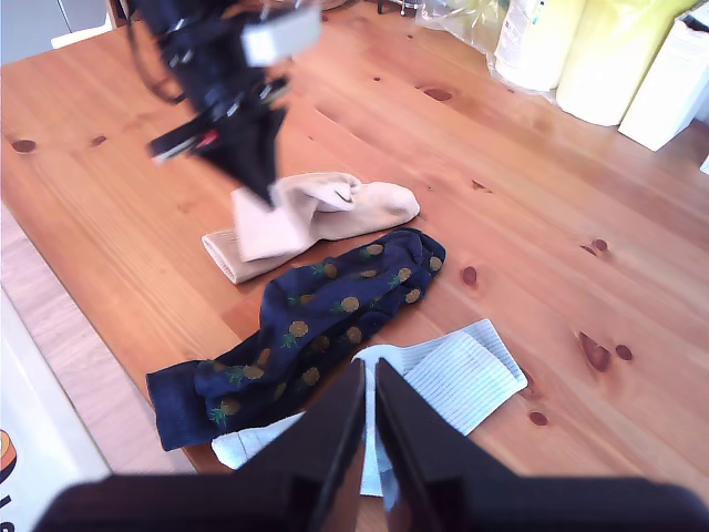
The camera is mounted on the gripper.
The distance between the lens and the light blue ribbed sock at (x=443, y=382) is 403 millimetres.
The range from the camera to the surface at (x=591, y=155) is 623 millimetres.
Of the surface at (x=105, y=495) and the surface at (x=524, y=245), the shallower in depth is the surface at (x=105, y=495).
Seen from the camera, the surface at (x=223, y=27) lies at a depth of 364 millimetres.
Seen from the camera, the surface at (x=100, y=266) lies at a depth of 488 millimetres.
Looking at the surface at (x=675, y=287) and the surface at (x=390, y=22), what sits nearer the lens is the surface at (x=675, y=287).
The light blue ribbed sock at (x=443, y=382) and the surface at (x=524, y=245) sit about 196 millimetres from each other.
